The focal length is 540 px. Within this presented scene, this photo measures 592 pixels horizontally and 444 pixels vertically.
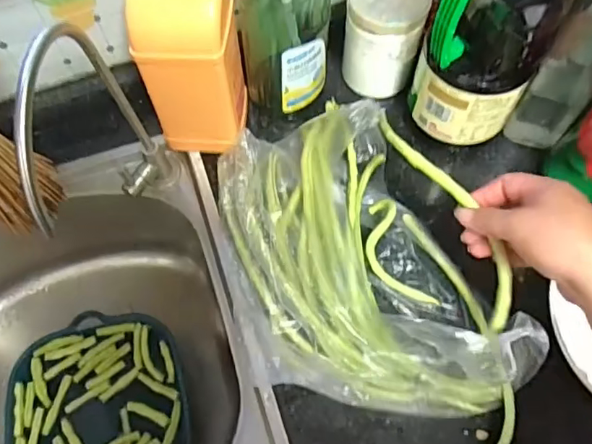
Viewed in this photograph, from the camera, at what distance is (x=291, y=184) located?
0.59 metres

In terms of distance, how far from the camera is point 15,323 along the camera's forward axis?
2.463ft

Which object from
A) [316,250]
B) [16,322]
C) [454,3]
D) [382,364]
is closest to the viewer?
[454,3]

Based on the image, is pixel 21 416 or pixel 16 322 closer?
pixel 21 416

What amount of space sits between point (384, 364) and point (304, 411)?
8.7 centimetres

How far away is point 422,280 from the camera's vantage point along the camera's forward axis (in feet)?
1.84

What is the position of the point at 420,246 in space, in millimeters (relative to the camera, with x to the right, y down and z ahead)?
(125, 24, 566)

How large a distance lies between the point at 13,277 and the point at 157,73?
432 mm

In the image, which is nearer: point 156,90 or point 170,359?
point 156,90

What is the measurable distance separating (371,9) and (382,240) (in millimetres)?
236

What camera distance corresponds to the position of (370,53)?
587mm

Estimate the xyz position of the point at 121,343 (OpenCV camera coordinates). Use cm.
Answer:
(-21.6, 14.9, 66.3)

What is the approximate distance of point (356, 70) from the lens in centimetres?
62.0

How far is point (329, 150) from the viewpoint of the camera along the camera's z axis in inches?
23.49

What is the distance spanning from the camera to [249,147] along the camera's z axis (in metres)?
0.58

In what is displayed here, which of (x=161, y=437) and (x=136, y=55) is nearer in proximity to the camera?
(x=136, y=55)

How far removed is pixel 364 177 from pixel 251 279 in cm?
17.0

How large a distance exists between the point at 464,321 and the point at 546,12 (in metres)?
0.28

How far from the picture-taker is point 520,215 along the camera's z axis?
0.40 m

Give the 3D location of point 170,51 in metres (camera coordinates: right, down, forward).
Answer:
(-0.114, -0.155, 0.479)

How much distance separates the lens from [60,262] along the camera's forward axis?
778mm

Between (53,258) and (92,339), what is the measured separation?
170 mm

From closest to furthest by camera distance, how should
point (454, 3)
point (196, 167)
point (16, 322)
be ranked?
point (454, 3) → point (196, 167) → point (16, 322)
